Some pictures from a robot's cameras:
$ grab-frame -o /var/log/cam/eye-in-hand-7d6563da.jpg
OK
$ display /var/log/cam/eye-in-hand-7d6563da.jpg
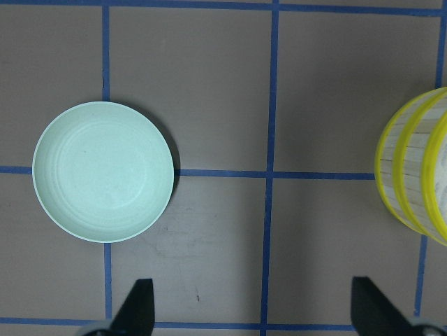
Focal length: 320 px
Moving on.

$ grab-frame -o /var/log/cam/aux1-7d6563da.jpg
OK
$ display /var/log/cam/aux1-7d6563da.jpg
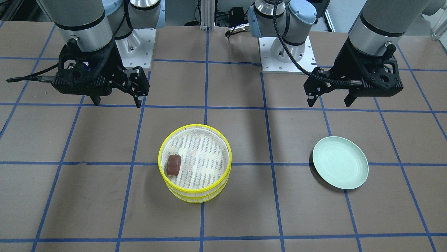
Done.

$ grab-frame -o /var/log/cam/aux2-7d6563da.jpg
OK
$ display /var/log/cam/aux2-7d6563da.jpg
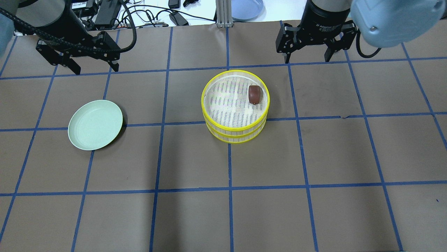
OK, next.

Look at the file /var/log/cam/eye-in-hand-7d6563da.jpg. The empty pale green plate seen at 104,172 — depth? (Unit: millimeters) 482
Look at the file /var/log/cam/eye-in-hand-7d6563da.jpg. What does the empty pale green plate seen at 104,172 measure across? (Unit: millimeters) 202
